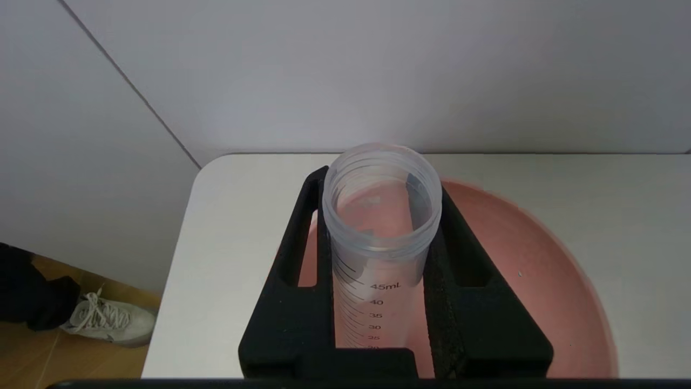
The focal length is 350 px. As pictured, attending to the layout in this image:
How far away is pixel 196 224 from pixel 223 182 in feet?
0.130

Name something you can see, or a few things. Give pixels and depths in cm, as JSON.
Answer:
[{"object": "pink bowl", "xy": [512, 259], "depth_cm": 18.8}]

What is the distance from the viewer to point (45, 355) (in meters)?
0.966

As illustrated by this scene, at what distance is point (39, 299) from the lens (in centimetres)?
76.2

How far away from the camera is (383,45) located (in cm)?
19.2

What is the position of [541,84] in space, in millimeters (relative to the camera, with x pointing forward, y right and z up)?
(213, 123, 66)

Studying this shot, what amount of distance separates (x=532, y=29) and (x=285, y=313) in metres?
0.188

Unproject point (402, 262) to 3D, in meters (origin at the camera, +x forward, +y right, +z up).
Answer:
(0.096, 0.017, -0.019)

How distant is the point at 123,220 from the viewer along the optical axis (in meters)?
0.431

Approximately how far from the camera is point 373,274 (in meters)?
0.099

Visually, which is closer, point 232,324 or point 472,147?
point 232,324

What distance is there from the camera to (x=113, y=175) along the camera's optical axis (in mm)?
329

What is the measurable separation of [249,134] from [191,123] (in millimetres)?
43

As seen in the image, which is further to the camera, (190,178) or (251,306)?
(190,178)

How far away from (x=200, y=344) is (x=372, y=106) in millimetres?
201

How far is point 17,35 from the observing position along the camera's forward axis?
18.6 centimetres

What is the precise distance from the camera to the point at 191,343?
0.778 ft

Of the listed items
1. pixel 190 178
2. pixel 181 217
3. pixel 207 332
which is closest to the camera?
pixel 207 332
